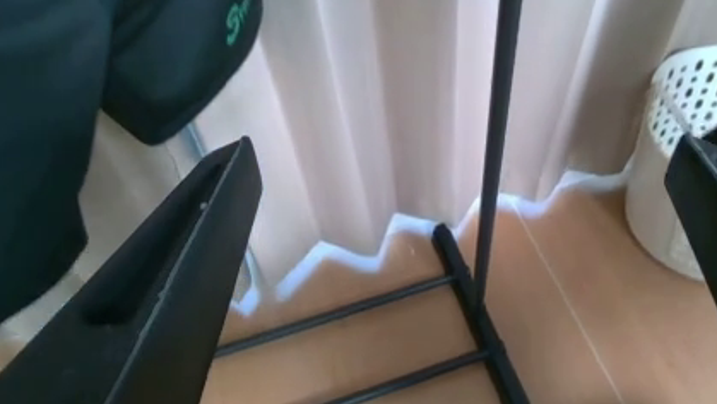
Prompt: quick check: the point at 314,387 or the point at 28,178 closer to cam?
Response: The point at 28,178

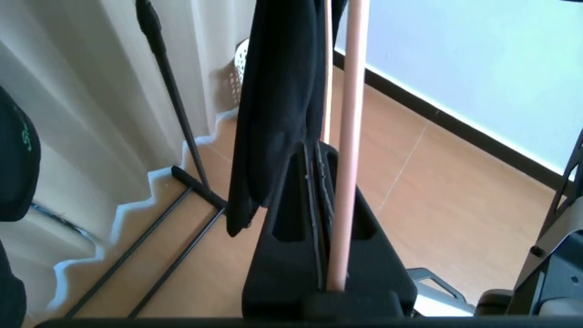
Prompt: quick check: the point at 384,91 or the point at 173,269 closer to cam?
Response: The point at 173,269

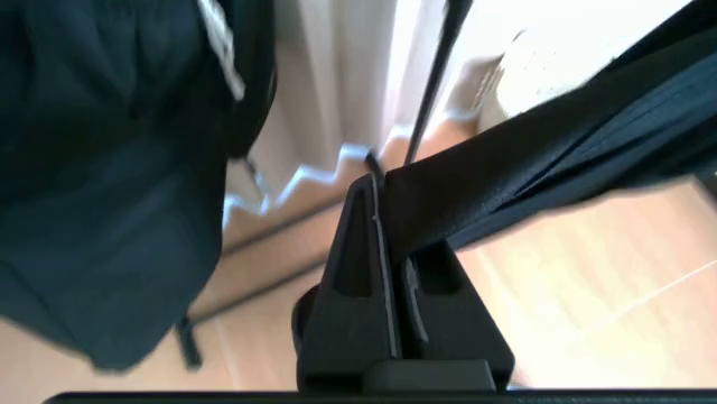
Prompt: quick check: the point at 214,220 or the point at 271,341 closer to cam?
Response: The point at 214,220

